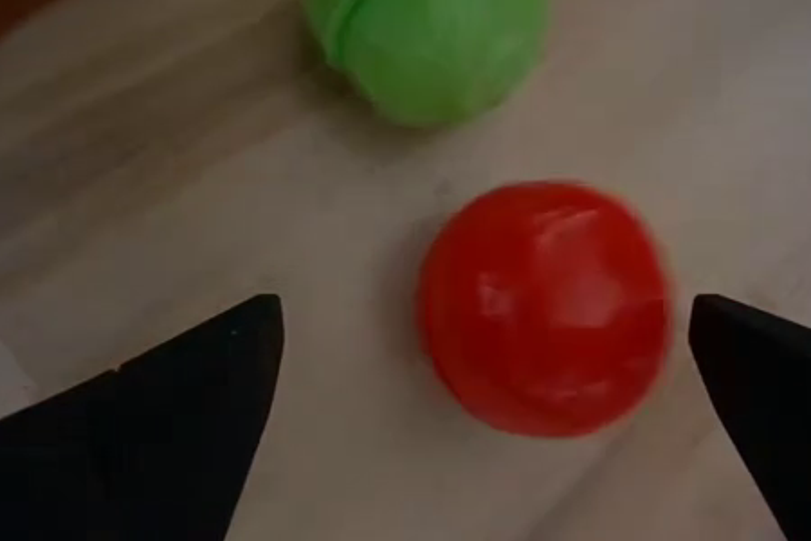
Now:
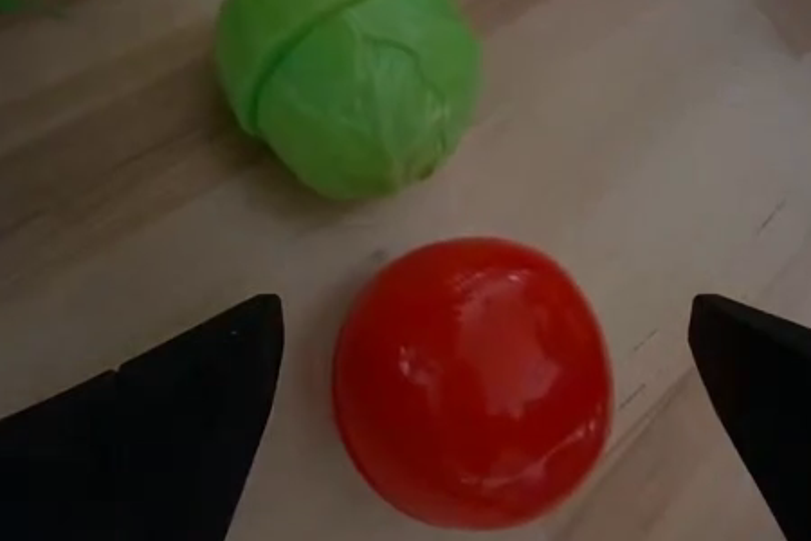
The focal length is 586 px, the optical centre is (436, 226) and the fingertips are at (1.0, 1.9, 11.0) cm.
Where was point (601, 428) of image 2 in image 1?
[656, 355]
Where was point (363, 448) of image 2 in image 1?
[445, 358]
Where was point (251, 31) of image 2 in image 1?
out of view
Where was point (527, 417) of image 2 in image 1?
[591, 340]
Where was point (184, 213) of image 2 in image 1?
[275, 143]
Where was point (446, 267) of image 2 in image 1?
[520, 207]
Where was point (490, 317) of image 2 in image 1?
[561, 248]
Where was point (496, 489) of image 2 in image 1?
[561, 402]
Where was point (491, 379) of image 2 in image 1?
[559, 304]
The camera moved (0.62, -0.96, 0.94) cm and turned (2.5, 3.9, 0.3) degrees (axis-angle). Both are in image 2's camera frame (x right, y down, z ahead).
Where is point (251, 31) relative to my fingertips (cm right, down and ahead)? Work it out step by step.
In image 1: out of view, so can't triangulate
Depth ≈ 10.5 cm
Right of the camera = (x - centre x) × depth / focal length = (251 - 436) × 10.5 / 586 = -3.3 cm
Down from the camera = (y - centre y) × depth / focal length = (31 - 226) × 10.5 / 586 = -3.5 cm
Offset = (right, down, depth) - fingertips = (-3.3, -3.5, 10.5) - (1.0, 1.9, 11.0) = (-4.3, -5.4, -0.5) cm
Is that point where the fingertips would close? no
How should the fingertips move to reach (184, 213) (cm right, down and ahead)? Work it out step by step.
In image 1: (275, 143)
Lens distortion: small
Without the rotation = (275, 143) rotated by (-2.5, -3.9, -0.3) degrees = (232, 168)
Disparity in x = 232 - 184 = 48 px
Pixels from centre = 232 - 436 = -204 px
Depth = (focal length × move right - pixels from centre × move ahead) / disparity = (586 × 0.62 - (-204) × 0.94) / 48 = (363.32 - (-191.76)) / 48 = 555.08 / 48 = 11.6 cm
Right of the camera = (x - centre x) × depth / focal length = (184 - 436) × 11.6 / 586 = -5.0 cm
Down from the camera = (y - centre y) × depth / focal length = (213 - 226) × 11.6 / 586 = -0.3 cm
Offset = (right, down, depth) - fingertips = (-5.0, -0.3, 11.6) - (1.0, 1.9, 11.0) = (-6.0, -2.2, 0.6) cm
Is that point where the fingertips would close? no
